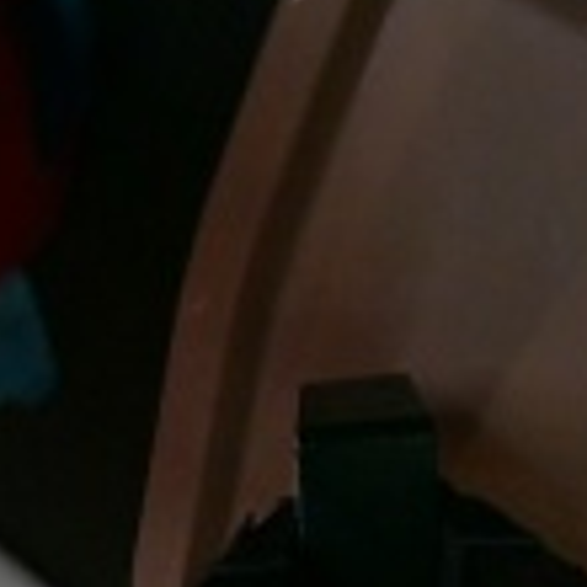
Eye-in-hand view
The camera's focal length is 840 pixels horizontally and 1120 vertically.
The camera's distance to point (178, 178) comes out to 19.4 centimetres.
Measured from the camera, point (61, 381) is 20.7 centimetres away.
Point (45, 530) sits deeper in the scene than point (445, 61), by 3.9 centimetres.
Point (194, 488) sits 18.7 centimetres from the camera.
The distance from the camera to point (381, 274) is 18.1 centimetres.
